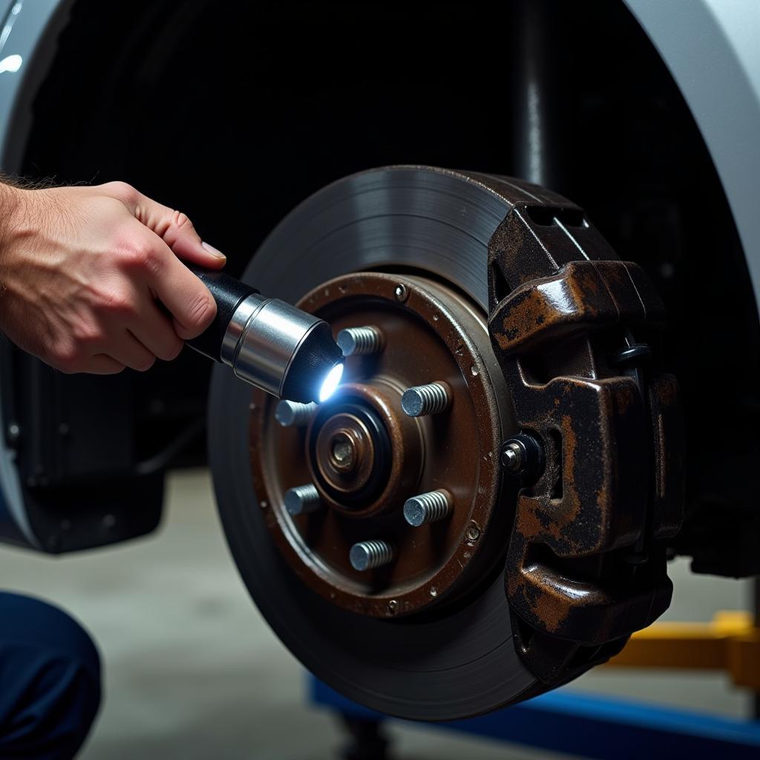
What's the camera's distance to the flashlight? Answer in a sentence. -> The depth of the flashlight is 77.9 cm.
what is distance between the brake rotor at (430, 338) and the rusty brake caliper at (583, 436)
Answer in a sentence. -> The vector from the brake rotor at (430, 338) to the rusty brake caliper at (583, 436) has a length of 13.3 cm.
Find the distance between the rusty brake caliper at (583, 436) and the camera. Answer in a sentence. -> Relative to the camera, the rusty brake caliper at (583, 436) sits at a depth of 73.3 cm.
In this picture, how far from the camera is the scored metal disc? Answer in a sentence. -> The scored metal disc sits 91.3 cm from the camera.
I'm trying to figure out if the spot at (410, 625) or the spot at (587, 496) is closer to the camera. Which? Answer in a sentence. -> Of the spot at (410, 625) and the spot at (587, 496), the shallower in depth is the spot at (587, 496).
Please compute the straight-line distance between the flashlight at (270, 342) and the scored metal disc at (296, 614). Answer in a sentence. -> The distance separating the flashlight at (270, 342) and the scored metal disc at (296, 614) is roughly 21.7 cm.
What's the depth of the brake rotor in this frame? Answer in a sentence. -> From where the picture was taken, the brake rotor is about 82.8 cm away.
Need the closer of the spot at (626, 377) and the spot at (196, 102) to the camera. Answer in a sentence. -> Of the spot at (626, 377) and the spot at (196, 102), the camera is closer to the spot at (626, 377).
